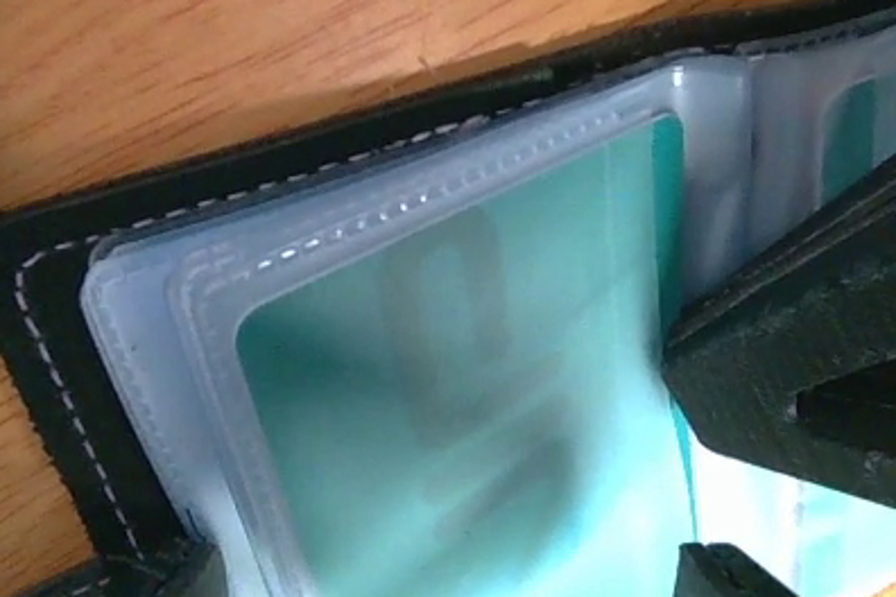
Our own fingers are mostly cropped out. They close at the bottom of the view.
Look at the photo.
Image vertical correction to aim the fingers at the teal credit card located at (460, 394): up
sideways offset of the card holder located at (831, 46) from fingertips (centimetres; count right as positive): 4.0
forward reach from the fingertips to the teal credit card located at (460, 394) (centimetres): 1.1
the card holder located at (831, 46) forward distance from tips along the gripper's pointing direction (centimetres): 2.4
